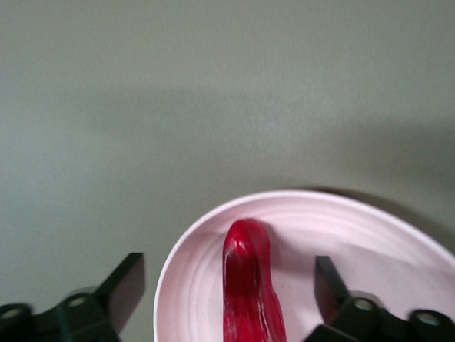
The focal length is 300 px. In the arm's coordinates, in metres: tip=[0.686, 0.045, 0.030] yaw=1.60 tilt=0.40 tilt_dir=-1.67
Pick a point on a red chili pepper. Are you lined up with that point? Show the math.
Red chili pepper: at (254, 319)
Where the gripper would land: (229, 273)
Error right in the picture ≈ 0.017 m
Error up in the picture ≈ -0.018 m
Picture right, in the arm's axes = (cos(yaw), sin(yaw)) = (cos(1.60), sin(1.60)) = (-0.029, 1.000)
Picture up, in the arm's axes = (-sin(yaw), cos(yaw)) = (-1.000, -0.029)
Move = error right * picture right + error up * picture up = 0.017 * (-0.029, 1.000) + (-0.018) * (-1.000, -0.029) = (0.018, 0.018) m
Target = tip + move = (0.686, 0.045) + (0.018, 0.018) = (0.704, 0.063) m
Distance to move = sqrt(0.018^2 + 0.018^2) = 0.025 m
Lined up (within 0.02 m)? 0.025 >= 0.02, so no
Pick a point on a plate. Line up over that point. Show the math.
Plate: at (383, 257)
Where the gripper would land: (229, 273)
Error right in the picture ≈ 0.077 m
Error up in the picture ≈ 0.012 m
Picture right, in the arm's axes = (cos(yaw), sin(yaw)) = (cos(1.60), sin(1.60)) = (-0.029, 1.000)
Picture up, in the arm's axes = (-sin(yaw), cos(yaw)) = (-1.000, -0.029)
Move = error right * picture right + error up * picture up = 0.077 * (-0.029, 1.000) + 0.012 * (-1.000, -0.029) = (-0.014, 0.077) m
Target = tip + move = (0.686, 0.045) + (-0.014, 0.077) = (0.672, 0.122) m
Distance to move = sqrt((-0.014)^2 + 0.077^2) = 0.078 m
Lined up to begin with (within 0.02 m)? 0.078 >= 0.02, so no
